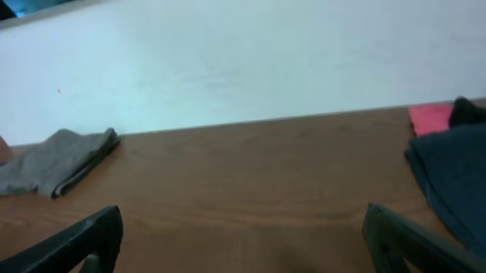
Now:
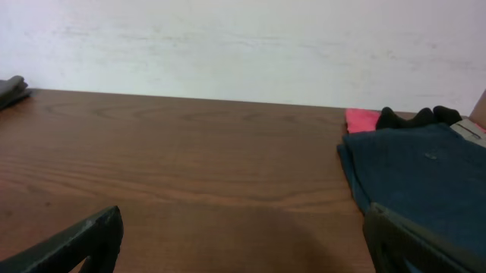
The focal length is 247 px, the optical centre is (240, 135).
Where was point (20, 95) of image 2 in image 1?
[113, 143]
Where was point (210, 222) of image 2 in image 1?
[285, 243]
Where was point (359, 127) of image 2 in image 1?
[428, 126]
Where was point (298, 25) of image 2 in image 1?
[341, 35]
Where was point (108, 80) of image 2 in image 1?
[176, 118]
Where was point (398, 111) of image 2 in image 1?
[476, 97]
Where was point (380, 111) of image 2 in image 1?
[452, 103]
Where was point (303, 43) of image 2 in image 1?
[350, 50]
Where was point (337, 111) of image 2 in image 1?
[399, 111]
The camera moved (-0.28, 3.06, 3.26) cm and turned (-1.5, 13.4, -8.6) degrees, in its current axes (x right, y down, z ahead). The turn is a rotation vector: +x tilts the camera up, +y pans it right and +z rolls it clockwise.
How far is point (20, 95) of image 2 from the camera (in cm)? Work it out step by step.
Match in image 1: (113, 143)
Lens distortion: small
With the camera's turn undone = (113, 143) rotated by (1.5, -13.4, 8.6) degrees = (29, 110)
Disparity in y = 110 - 95 = 15 px
Pixels from centre = 110 - 135 = -25 px
Depth = (focal length · move down - pixels from centre · move ahead) / disparity = (247 · 3.06 - (-25) · 3.26) / 15 = (755.82 - (-81.5)) / 15 = 837.32 / 15 = 55.8 cm
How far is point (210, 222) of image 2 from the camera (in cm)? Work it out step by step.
Match in image 1: (285, 243)
Lens distortion: small
With the camera's turn undone = (285, 243) rotated by (1.5, -13.4, 8.6) degrees = (211, 236)
Disparity in y = 236 - 222 = 14 px
Pixels from centre = 236 - 135 = 101 px
Depth = (focal length · move down - pixels from centre · move ahead) / disparity = (247 · 3.06 - 101 · 3.26) / 14 = (755.82 - 329.26) / 14 = 426.56 / 14 = 30.5 cm
